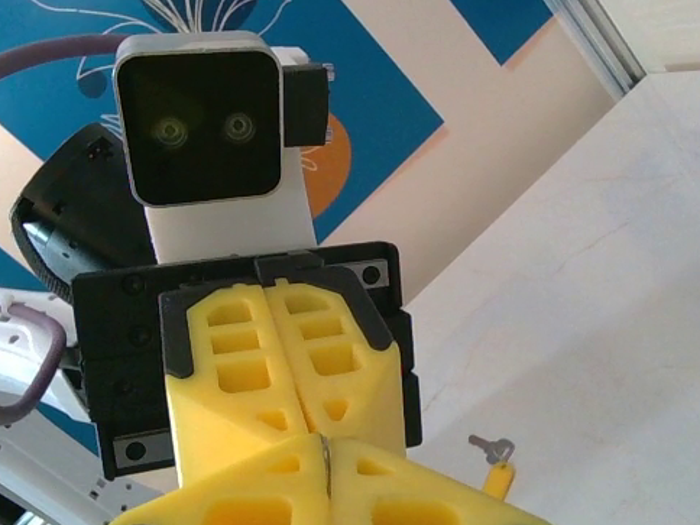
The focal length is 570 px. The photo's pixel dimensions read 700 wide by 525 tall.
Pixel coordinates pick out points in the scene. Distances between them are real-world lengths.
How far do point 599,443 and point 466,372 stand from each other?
0.587ft

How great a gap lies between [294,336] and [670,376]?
391mm

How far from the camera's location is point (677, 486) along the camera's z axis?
365 mm

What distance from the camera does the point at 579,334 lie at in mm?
519

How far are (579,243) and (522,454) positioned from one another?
0.251m

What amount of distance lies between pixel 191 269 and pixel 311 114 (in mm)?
56

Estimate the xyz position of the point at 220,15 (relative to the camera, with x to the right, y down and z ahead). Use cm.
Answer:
(-16.3, -31.1, 70.3)

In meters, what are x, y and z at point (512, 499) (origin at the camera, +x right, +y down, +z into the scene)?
(0.125, 0.183, 0.442)

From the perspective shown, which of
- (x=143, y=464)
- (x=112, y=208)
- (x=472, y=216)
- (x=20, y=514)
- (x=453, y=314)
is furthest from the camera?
(x=20, y=514)

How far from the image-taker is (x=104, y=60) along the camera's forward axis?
687mm

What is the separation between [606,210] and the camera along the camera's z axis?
2.032 feet

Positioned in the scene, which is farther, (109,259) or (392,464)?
(109,259)

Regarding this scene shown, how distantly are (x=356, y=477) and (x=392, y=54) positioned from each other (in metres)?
0.751

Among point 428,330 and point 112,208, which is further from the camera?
point 428,330

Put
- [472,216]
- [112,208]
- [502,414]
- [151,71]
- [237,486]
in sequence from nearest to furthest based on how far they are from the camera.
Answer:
[237,486]
[151,71]
[112,208]
[502,414]
[472,216]

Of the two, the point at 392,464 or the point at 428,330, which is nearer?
the point at 392,464

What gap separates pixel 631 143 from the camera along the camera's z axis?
67.7cm

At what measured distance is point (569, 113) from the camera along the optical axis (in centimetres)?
83.3

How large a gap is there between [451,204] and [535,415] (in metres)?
0.405

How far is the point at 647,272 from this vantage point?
51.3cm

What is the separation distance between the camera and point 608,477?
40.2 centimetres

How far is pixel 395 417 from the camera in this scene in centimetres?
11.5

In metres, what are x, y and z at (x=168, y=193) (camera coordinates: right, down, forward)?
(-0.051, -0.019, 0.157)
